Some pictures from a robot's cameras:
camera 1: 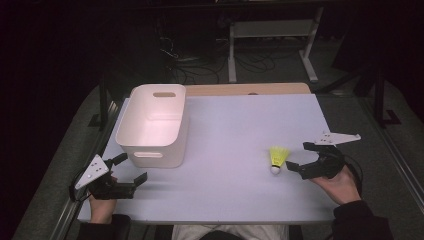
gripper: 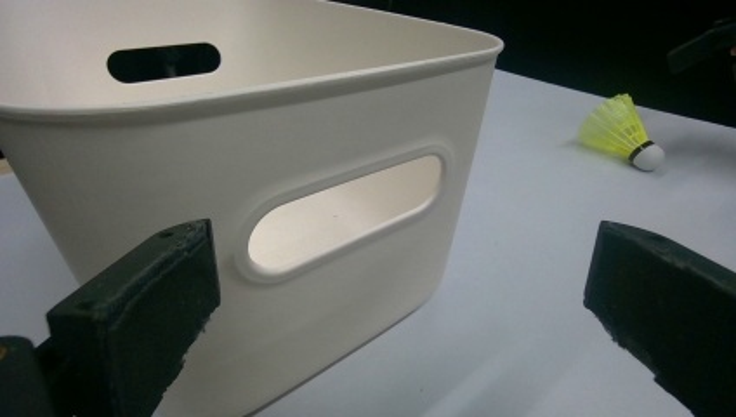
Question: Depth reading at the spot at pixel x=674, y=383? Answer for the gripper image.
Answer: 6.8 centimetres

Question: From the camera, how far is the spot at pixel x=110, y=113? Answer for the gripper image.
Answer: 8.3 centimetres

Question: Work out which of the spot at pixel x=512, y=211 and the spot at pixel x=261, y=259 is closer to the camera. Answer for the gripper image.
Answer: the spot at pixel x=261, y=259

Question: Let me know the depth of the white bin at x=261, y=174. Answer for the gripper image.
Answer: 11.1 centimetres

